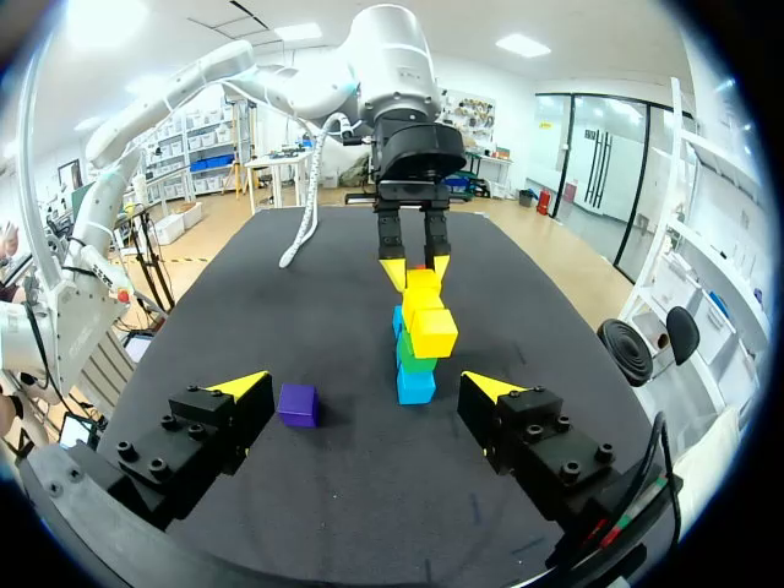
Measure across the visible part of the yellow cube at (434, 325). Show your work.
Actual size ≈ 3.9 cm
Edges: (434, 309), (434, 357)
Size in the image = 357 − 309 = 48 px
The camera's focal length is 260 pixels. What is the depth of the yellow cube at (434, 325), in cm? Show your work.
Distance from the camera = focal length × actual size / size in the image = 260 × 3.9 / 48 = 21.1 cm
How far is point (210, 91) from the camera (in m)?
2.760
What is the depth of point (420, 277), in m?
0.259
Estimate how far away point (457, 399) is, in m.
0.235
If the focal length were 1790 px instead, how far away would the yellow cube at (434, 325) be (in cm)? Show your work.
Distance from the camera = focal length × actual size / size in the image = 1790 × 3.9 / 48 = 145.4 cm
